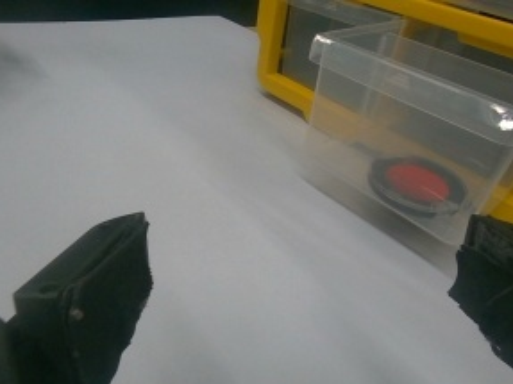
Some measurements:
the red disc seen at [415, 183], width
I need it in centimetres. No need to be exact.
2 cm
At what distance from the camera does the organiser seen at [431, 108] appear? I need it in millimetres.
180 mm
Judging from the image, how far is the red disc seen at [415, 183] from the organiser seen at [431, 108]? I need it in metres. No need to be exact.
0.05 m
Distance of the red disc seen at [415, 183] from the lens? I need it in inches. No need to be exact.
8 in
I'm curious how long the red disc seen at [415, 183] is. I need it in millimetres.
35 mm
